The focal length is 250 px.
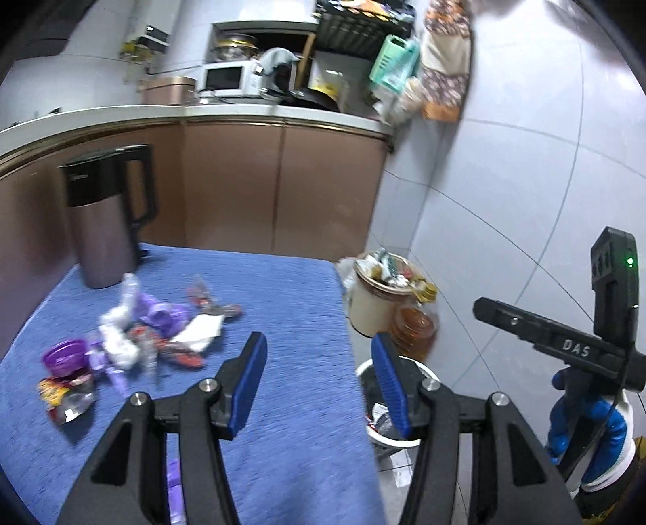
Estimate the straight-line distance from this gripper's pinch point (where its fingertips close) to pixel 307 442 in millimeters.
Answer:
163

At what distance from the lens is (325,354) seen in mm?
317

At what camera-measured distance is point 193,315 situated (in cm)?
33.6

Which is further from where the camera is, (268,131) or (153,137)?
(268,131)

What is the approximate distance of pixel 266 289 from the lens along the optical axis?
41.9 cm

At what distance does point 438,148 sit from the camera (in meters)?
0.800

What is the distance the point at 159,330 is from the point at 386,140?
3.477ft

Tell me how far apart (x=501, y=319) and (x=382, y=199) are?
968 millimetres

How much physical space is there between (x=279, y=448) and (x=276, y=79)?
1.602 metres

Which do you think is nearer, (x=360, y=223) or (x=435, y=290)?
(x=435, y=290)

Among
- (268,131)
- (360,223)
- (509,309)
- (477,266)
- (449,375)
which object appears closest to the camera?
(509,309)

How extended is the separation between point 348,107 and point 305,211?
2.521 ft

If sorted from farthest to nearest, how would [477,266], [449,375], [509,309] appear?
[449,375] > [477,266] > [509,309]

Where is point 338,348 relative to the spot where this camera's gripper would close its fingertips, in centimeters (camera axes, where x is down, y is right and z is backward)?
(7.1, 2.7, -19.9)

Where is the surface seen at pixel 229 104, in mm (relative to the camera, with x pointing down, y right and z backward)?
(-684, -370, -801)

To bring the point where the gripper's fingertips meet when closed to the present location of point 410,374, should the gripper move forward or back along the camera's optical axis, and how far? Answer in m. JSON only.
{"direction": "back", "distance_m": 0.046}

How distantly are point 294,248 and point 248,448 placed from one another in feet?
3.472

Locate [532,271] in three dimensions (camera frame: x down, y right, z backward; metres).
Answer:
(-0.001, 0.494, -0.417)

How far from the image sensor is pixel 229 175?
38.58 inches

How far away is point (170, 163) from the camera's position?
804mm

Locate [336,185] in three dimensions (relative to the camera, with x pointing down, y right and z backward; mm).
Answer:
(-378, 76, -1052)

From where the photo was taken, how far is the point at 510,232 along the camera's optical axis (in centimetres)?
49.0

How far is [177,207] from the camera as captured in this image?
0.955m

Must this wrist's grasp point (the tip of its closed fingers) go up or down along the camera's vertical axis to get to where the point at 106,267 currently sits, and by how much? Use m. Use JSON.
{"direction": "up", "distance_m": 0.041}

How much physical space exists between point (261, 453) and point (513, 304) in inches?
24.08

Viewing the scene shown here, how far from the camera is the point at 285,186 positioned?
1.034 m

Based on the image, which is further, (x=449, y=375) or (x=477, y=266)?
(x=449, y=375)
